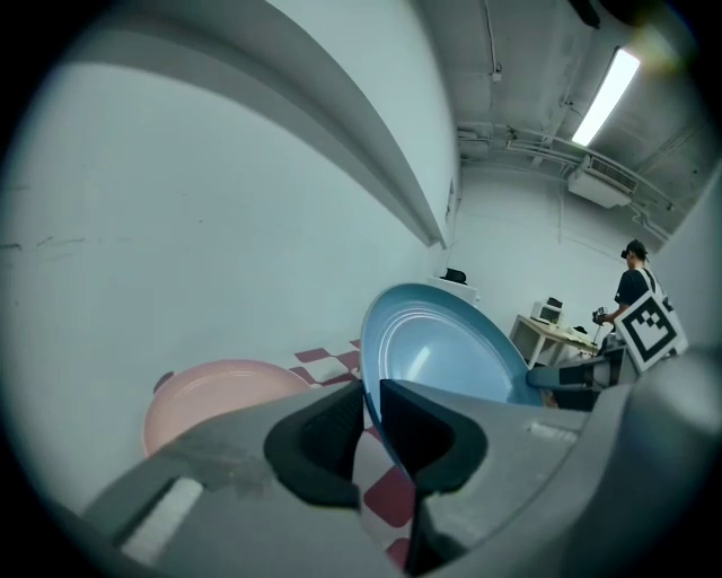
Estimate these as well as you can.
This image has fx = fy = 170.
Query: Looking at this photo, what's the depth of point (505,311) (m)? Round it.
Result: 2.15 m
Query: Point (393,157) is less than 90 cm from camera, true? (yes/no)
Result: yes
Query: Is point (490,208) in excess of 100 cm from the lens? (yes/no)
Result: yes
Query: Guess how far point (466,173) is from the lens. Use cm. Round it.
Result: 228 cm
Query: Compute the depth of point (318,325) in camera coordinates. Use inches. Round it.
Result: 27 in
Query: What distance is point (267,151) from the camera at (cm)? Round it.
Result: 33 cm
